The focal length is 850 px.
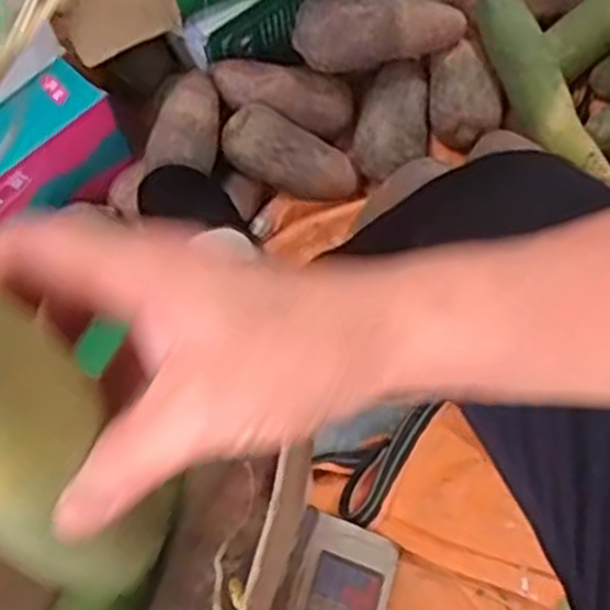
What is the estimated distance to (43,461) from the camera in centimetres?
24.1

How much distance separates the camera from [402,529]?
71.1cm

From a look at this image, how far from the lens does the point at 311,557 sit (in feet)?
2.14

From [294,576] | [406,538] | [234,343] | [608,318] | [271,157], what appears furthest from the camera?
[271,157]

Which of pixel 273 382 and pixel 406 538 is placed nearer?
pixel 273 382

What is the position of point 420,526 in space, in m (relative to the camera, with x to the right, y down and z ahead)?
(0.098, 0.188, 0.712)

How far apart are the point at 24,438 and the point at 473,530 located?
0.55 meters

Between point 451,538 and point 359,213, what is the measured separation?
1.056 feet

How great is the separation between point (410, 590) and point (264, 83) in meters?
0.49

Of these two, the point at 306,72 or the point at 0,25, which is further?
the point at 306,72

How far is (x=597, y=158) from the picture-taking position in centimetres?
81.8

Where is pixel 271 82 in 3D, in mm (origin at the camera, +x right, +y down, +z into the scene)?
(-32, -216, 826)

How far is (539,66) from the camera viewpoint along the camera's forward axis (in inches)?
32.22

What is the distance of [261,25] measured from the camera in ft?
2.73

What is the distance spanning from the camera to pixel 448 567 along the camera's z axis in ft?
2.33

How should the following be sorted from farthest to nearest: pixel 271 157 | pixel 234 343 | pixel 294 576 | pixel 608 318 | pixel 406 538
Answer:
pixel 271 157 > pixel 406 538 > pixel 294 576 > pixel 608 318 > pixel 234 343

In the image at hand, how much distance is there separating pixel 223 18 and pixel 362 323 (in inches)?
24.44

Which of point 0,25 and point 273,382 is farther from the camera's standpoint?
point 0,25

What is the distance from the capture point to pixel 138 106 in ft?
2.96

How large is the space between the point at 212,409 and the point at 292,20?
0.69 m

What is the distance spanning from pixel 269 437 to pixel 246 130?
0.58 m

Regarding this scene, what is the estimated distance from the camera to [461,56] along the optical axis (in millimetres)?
836

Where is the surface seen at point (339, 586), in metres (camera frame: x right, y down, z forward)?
(0.027, 0.223, 0.665)
